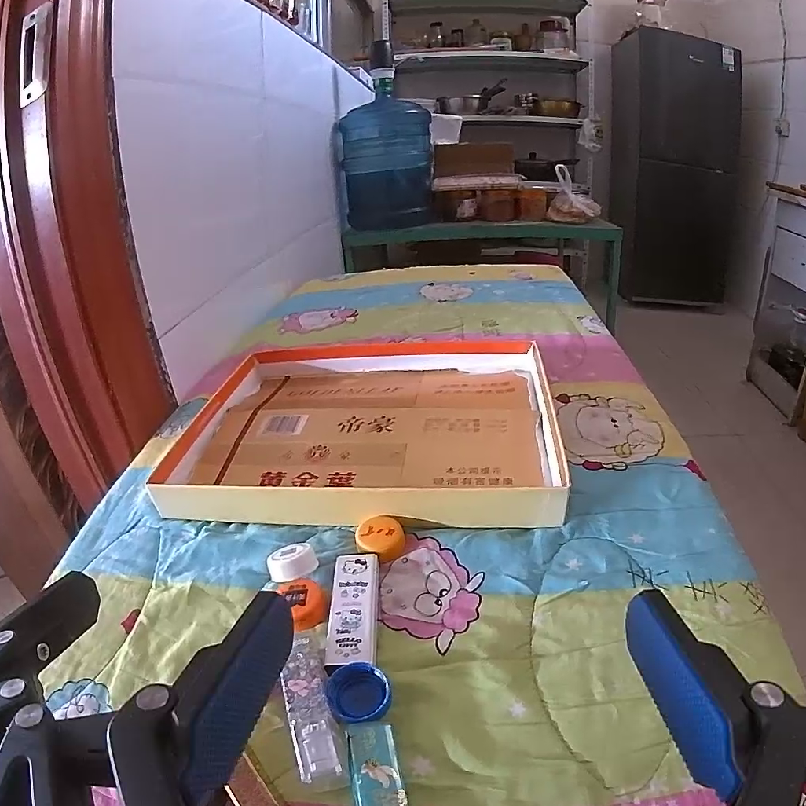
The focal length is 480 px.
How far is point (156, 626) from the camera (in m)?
0.242
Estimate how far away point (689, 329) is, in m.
2.036
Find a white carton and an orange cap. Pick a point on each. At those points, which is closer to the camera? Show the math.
White carton: pixel (355, 587), depth ≈ 26.0 cm
Orange cap: pixel (381, 537), depth ≈ 28.9 cm
Depths: 26.0 < 28.9
Closer: white carton
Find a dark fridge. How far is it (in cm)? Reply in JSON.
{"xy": [673, 83], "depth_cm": 156.1}
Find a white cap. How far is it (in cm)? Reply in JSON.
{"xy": [294, 562], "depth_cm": 26.4}
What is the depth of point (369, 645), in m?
0.230
